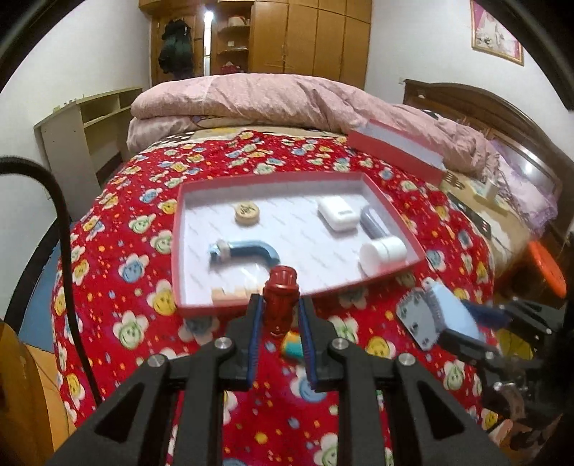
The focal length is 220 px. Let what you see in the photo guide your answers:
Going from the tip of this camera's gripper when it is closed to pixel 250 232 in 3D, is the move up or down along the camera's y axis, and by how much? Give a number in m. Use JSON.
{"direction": "up", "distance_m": 0.049}

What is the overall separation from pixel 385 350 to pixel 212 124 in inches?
31.89

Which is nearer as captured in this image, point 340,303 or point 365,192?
point 340,303

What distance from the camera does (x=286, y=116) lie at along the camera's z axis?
702 mm

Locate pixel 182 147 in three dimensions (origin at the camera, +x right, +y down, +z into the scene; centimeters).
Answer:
(-24.3, -24.8, 48.5)

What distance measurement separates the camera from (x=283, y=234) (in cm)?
26.4

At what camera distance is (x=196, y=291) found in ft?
0.667

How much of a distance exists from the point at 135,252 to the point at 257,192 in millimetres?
182

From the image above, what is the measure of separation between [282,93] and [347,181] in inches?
23.70

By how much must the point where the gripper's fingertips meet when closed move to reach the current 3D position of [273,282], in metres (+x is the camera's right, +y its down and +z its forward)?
(-0.002, -0.015, -0.014)

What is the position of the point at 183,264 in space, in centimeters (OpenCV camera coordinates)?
(-10.0, 2.0, 21.7)

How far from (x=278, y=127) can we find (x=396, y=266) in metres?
0.691

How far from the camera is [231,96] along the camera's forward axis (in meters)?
0.658

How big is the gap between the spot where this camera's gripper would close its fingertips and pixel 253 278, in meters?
0.094

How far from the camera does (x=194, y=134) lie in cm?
63.0

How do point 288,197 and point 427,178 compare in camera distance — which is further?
point 427,178

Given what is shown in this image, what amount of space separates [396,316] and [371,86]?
10.754ft

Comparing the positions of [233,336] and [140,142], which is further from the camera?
[140,142]

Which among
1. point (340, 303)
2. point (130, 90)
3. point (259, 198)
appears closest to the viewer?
point (340, 303)

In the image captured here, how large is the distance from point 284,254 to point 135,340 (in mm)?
183

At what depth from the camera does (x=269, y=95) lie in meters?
0.685

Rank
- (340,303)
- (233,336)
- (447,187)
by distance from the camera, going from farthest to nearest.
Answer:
(447,187) > (340,303) > (233,336)

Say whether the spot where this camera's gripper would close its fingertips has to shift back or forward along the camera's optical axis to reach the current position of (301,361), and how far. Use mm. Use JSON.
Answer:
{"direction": "forward", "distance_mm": 45}

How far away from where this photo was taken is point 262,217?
0.914ft

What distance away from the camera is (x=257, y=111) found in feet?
2.215

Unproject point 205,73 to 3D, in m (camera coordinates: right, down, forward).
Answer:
(-1.002, -2.399, 2.252)

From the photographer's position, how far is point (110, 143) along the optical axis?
1.451m
